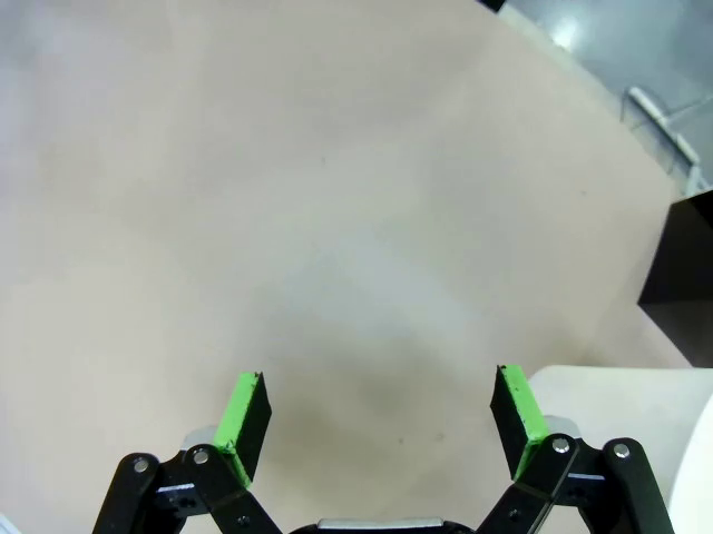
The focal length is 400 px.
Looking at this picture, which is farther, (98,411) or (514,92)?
(514,92)

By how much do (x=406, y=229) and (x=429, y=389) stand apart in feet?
0.34

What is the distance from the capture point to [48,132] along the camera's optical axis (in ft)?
0.77

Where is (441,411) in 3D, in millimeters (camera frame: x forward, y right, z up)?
(250, 55, -88)

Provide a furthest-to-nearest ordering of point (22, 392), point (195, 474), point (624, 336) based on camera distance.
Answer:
1. point (624, 336)
2. point (22, 392)
3. point (195, 474)

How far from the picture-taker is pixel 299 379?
0.24 m

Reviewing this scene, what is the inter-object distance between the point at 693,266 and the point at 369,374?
0.26 m

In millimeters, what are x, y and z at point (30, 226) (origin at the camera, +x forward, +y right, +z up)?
(227, -239, 37)

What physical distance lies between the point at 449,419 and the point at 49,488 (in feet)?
0.99

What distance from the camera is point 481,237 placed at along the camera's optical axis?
26.5 centimetres

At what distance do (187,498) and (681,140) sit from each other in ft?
6.32

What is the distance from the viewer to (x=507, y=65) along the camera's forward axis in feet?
0.93

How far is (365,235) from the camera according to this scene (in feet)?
0.84

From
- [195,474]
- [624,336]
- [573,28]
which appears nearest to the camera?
[195,474]

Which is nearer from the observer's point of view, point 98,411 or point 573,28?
point 98,411

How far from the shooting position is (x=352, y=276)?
252 millimetres

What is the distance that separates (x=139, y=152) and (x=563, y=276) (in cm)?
31.3

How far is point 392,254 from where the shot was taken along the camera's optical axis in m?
0.26

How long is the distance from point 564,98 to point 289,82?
0.737 ft

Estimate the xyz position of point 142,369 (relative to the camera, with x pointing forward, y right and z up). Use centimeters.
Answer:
(23.0, -13.7, -6.0)

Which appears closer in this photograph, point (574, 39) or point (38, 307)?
point (38, 307)

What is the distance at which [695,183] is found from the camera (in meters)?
1.22

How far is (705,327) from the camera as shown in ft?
0.74
